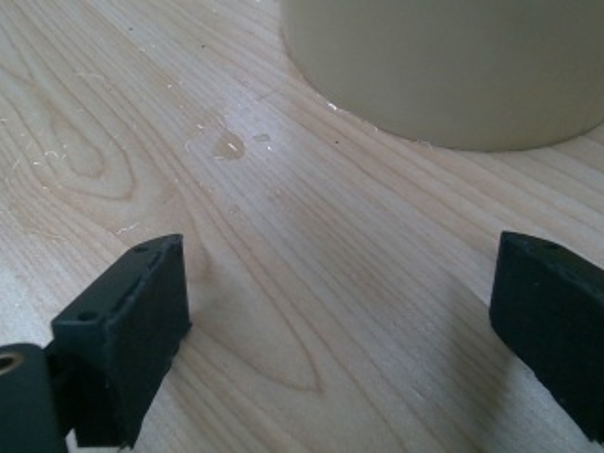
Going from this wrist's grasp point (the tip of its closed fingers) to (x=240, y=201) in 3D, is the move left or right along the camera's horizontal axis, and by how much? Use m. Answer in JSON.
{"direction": "left", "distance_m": 0.027}

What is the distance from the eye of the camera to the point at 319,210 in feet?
0.391

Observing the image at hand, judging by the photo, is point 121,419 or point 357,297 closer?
point 121,419

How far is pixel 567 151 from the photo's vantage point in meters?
0.129

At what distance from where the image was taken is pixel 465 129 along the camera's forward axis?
12.1 cm

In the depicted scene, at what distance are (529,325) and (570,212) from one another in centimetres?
6.0

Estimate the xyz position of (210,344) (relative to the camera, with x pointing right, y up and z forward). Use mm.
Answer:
(-22, -29, 101)

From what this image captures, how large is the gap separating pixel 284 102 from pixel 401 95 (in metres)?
0.041

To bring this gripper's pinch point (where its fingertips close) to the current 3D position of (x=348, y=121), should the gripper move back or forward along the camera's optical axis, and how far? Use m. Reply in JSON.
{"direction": "forward", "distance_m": 0.023}

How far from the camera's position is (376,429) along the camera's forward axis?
91 mm

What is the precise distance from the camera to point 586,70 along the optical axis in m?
0.103

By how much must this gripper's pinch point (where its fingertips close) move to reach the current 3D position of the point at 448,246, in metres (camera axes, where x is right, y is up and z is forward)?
(0.031, 0.001, 0.001)

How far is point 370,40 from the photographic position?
111mm

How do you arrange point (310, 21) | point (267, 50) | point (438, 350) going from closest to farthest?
point (438, 350), point (310, 21), point (267, 50)

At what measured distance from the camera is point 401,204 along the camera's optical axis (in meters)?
0.120

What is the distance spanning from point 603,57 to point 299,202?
0.279 feet

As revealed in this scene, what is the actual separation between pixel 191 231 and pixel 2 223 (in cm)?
5.5

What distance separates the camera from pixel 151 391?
69 mm

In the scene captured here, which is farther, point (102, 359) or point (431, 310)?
point (431, 310)

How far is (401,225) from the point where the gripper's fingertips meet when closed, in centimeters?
2.1

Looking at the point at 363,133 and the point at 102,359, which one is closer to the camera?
the point at 102,359

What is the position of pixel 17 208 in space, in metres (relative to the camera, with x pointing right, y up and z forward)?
(-0.084, 0.005, 0.120)

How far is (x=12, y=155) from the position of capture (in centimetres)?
13.0

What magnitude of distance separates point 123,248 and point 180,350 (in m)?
0.034

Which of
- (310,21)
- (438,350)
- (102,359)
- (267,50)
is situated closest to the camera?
(102,359)

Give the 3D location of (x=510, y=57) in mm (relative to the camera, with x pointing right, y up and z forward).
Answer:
(51, 41, 99)

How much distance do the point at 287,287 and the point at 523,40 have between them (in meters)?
0.082
